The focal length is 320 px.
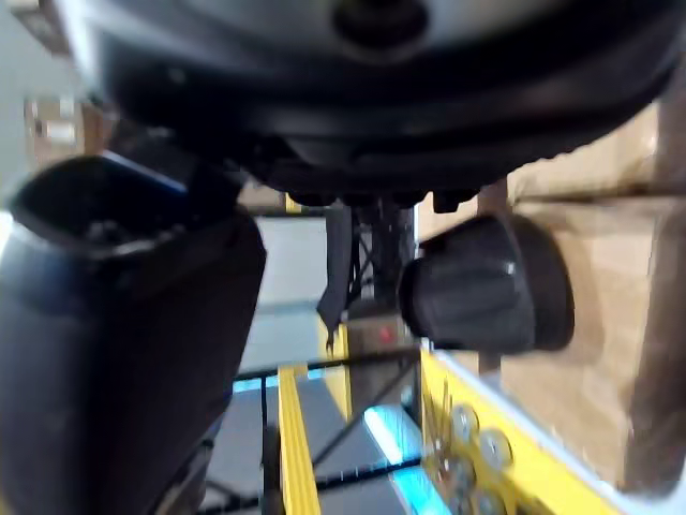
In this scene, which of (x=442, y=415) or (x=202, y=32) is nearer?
(x=202, y=32)

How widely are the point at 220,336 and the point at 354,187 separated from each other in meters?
0.042

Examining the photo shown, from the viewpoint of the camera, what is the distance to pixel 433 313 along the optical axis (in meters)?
0.403

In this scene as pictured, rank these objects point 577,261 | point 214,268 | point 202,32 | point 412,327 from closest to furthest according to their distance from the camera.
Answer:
point 202,32 → point 214,268 → point 577,261 → point 412,327

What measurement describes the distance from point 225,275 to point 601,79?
0.235 feet

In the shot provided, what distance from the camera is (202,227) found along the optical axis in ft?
0.194

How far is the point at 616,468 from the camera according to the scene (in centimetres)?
22.6

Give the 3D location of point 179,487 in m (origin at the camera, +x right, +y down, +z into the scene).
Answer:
(-0.038, 0.049, 0.071)

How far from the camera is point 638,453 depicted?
220 millimetres

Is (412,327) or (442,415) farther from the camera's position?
(442,415)

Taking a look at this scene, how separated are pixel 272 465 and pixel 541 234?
995 mm

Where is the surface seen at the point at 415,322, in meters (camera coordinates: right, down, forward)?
(0.090, 0.079, 0.449)

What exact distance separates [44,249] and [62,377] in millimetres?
18

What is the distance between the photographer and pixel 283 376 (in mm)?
1001

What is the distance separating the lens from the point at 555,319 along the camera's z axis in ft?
0.796

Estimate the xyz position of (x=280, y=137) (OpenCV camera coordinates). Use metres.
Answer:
(-0.012, -0.022, 0.056)

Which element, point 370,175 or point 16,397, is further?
point 370,175

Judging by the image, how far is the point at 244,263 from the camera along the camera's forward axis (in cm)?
7.0

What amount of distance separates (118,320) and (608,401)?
29.9 cm

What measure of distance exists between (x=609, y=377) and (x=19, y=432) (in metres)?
0.299

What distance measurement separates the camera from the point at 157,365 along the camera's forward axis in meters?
0.056

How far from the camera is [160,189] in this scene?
57 millimetres

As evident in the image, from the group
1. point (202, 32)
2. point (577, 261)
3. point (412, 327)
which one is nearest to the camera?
point (202, 32)
